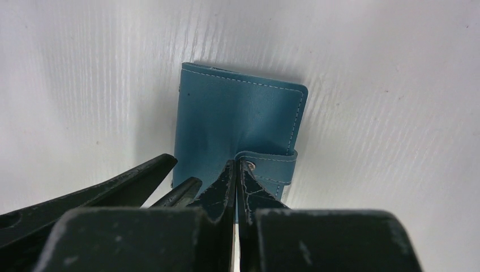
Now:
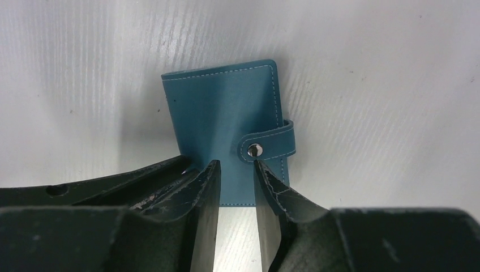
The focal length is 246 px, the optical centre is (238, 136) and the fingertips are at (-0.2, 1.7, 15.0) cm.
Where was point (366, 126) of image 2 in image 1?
[405, 149]
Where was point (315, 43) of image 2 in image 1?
[344, 62]
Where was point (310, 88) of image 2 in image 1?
[340, 110]
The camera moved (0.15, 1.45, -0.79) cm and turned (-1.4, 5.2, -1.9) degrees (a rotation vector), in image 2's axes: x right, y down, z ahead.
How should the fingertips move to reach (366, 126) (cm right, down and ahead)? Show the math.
Match in image 1: (405, 149)
Lens distortion: small
Corrected for the turn = (405, 149) rotated by (1.4, -5.2, 1.9) degrees = (374, 147)
Disparity in y = 147 - 126 = 21 px
Pixels from centre = 147 - 136 = 11 px
Depth = (focal length · move down - pixels from centre · move ahead) / disparity = (246 · 1.45 - 11 · (-0.79)) / 21 = (356.7 - (-8.69)) / 21 = 365.39 / 21 = 17.4 cm
Right of the camera = (x - centre x) · depth / focal length = (366 - 238) · 17.4 / 246 = 9.1 cm
Down from the camera = (y - centre y) · depth / focal length = (126 - 136) · 17.4 / 246 = -0.7 cm
Offset = (right, down, depth) - fingertips = (9.1, -0.7, 17.4) - (-0.2, 1.7, 15.0) = (9.3, -2.4, 2.4) cm
Between the fingers? no
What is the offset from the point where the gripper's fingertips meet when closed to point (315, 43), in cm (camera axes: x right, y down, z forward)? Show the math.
Match in image 1: (344, 62)
Lens distortion: small
Corrected for the turn = (344, 62) rotated by (1.4, -5.2, 1.9) degrees = (322, 61)
Disparity in y = 61 - 43 = 18 px
Pixels from centre = 61 - 136 = -75 px
Depth = (focal length · move down - pixels from centre · move ahead) / disparity = (246 · 1.45 - (-75) · (-0.79)) / 18 = (356.7 - 59.25) / 18 = 297.45 / 18 = 16.5 cm
Right of the camera = (x - centre x) · depth / focal length = (315 - 238) · 16.5 / 246 = 5.2 cm
Down from the camera = (y - centre y) · depth / focal length = (43 - 136) · 16.5 / 246 = -6.2 cm
Offset = (right, down, depth) - fingertips = (5.2, -6.2, 16.5) - (-0.2, 1.7, 15.0) = (5.4, -7.9, 1.5) cm
Between the fingers? no
